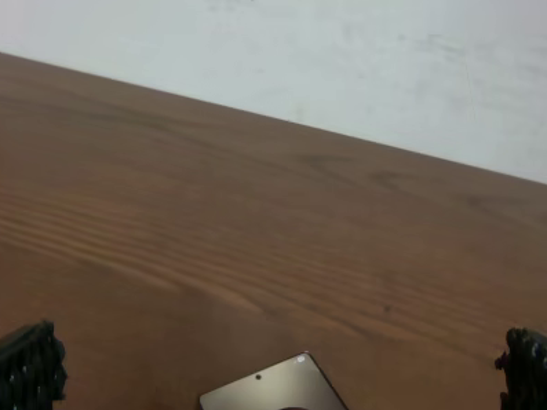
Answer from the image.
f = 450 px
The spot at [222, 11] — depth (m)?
Approx. 0.564 m
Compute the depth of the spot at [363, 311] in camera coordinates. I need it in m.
Approx. 0.343 m
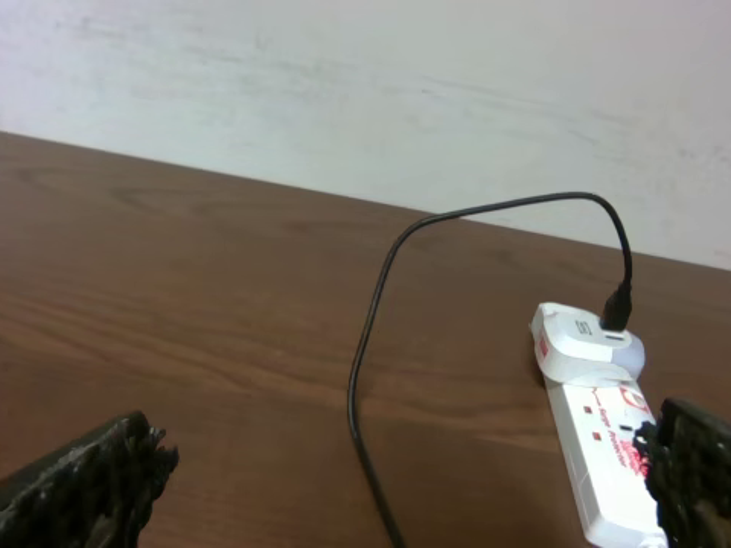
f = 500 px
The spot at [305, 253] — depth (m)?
Approx. 0.499 m
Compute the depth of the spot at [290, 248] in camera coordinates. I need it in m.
Approx. 0.501 m
